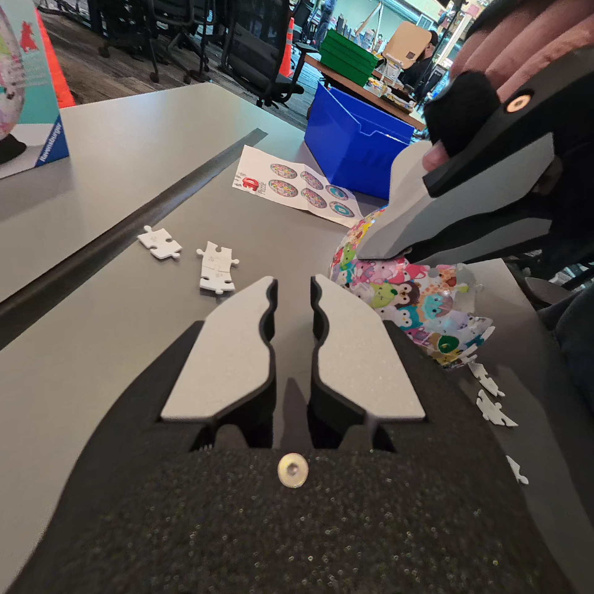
Q1. Depth reading at the grey table at x=96, y=321? Round it.
A1. ~6 inches

Q2. Point x=574, y=273: less than 30 inches from camera? Answer yes or no.
A2. no

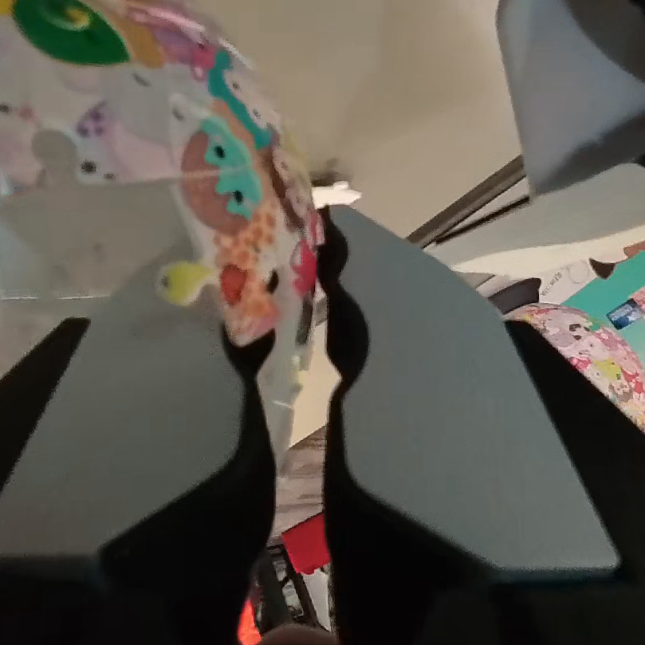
Q3. Depth reading at point x=320, y=150? Round it.
A3. ~9 inches

Q4. Point x=369, y=349: less than 2 inches from camera? Answer yes or no.
A4. no

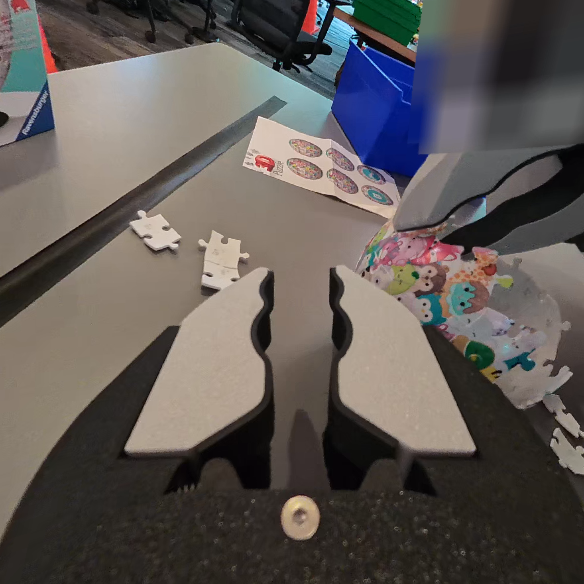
Q5. Depth reading at the table at x=130, y=347? Round it.
A5. ~7 inches

Q6. The half-built puzzle ball at x=457, y=297: less than 3.6 inches from camera? Answer yes or no.
A6. no

